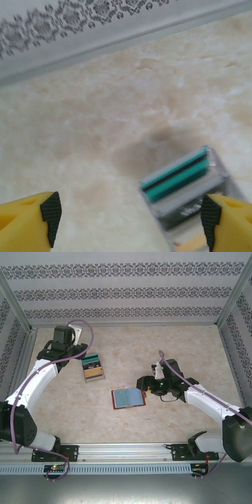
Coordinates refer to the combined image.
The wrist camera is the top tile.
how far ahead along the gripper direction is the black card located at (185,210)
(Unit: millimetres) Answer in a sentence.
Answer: The remaining forward travel before the fingers are even with the black card located at (185,210) is 102 mm.
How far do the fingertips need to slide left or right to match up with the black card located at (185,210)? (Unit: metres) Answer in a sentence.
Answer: To be in line with the black card located at (185,210), the fingertips should slide 0.063 m right.
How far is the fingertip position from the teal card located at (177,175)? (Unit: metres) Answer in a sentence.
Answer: From the fingertips, the distance to the teal card located at (177,175) comes to 0.165 m.
